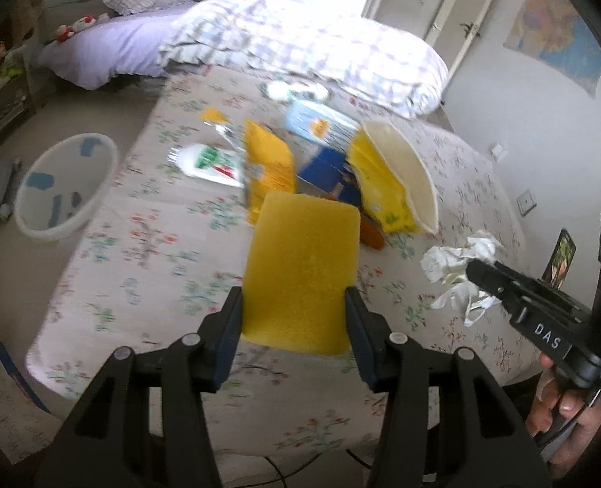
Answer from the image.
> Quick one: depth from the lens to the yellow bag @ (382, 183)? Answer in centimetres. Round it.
Maybe 23 centimetres.
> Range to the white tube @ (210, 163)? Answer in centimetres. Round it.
That's 22 centimetres.
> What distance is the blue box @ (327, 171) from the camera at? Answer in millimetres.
Close to 258 millimetres.
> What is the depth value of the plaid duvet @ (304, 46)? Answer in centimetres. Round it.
Its depth is about 36 centimetres.
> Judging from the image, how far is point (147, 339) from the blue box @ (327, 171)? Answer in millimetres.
Around 239 millimetres.
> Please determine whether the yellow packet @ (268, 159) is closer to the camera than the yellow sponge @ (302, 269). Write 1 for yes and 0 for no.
0
